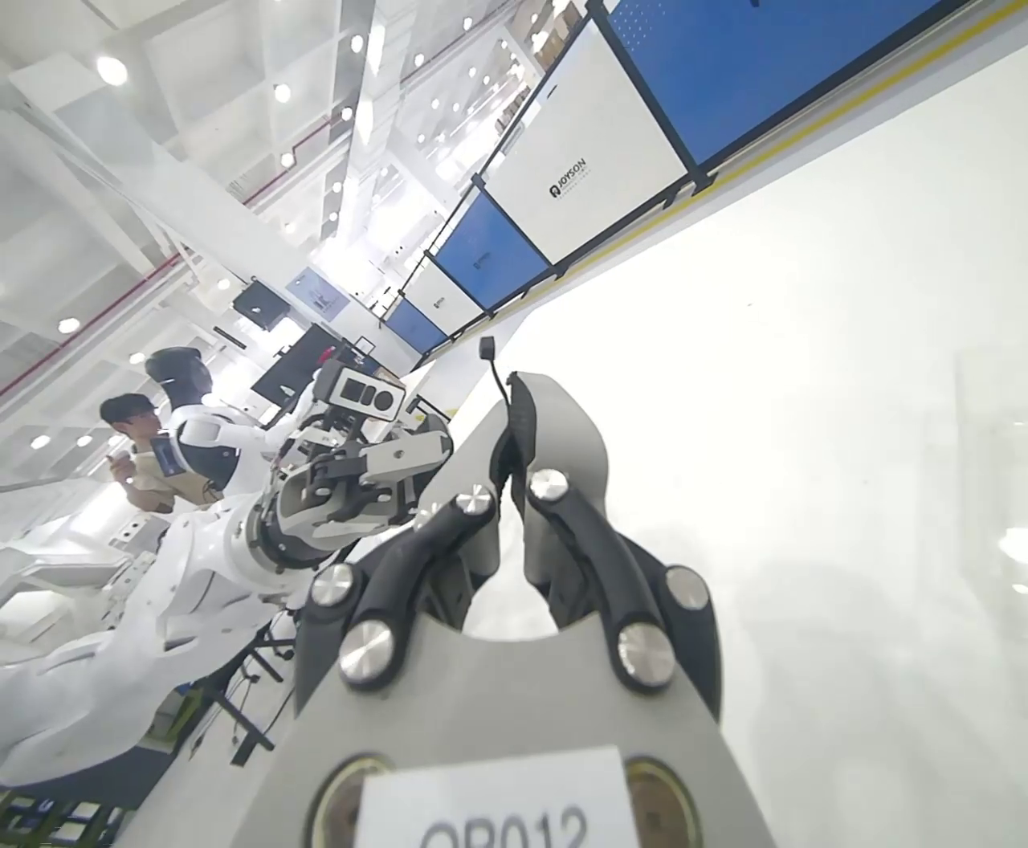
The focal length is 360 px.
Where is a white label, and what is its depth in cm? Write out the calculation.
Location: (569, 799)
Endpoints: (361, 797), (629, 797)
Span in the image = 629 - 361 = 268 px
Actual span ~ 3.3 cm
Distance = focal length * actual span / span in the image = 360 * 3.3 / 268 = 4.4 cm
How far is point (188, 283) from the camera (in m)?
3.660
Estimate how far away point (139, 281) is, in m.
3.494
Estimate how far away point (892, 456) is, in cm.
17.4
